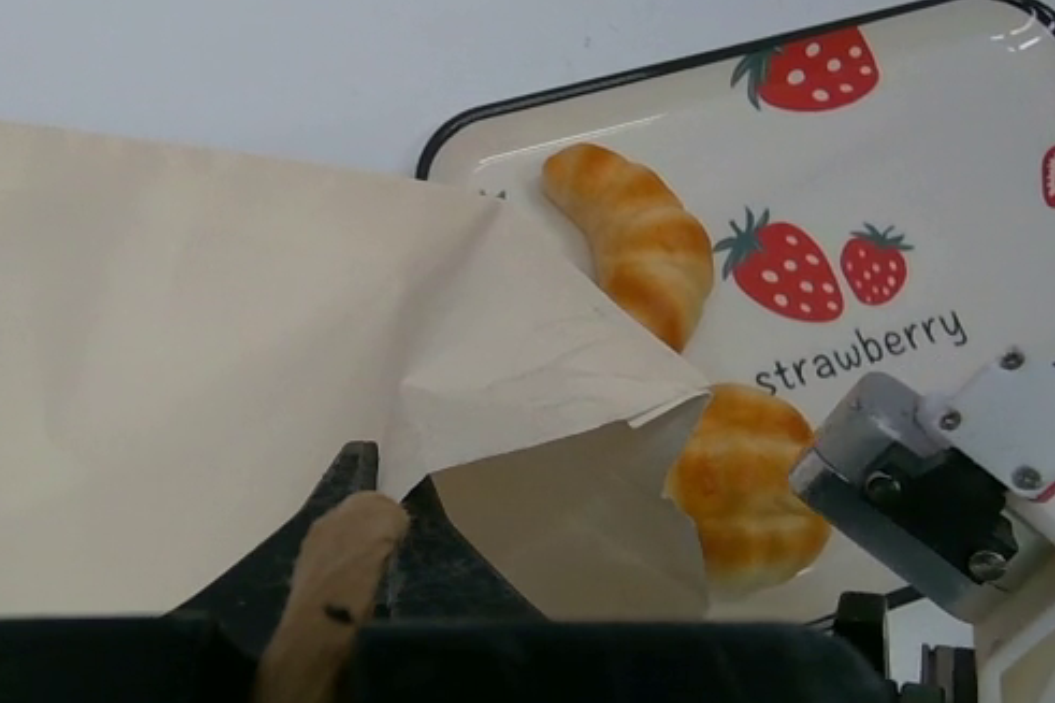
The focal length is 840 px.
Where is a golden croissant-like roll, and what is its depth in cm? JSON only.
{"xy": [727, 478], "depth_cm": 31.3}
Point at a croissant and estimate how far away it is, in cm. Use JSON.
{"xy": [652, 252], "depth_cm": 34.7}
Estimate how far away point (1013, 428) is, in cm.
13.8
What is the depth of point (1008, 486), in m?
0.138
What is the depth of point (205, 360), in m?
0.364
